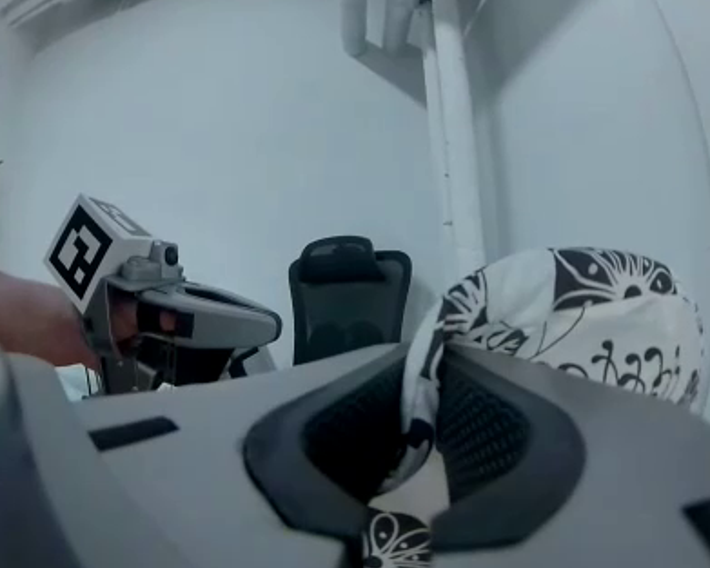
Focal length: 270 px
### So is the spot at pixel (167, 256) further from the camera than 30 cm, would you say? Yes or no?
No

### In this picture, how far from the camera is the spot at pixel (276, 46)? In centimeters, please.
109.8 cm

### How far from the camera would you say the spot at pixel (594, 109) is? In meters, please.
0.338 m

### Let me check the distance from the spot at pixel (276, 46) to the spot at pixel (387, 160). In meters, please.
0.872 m

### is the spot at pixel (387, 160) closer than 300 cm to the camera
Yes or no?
Yes

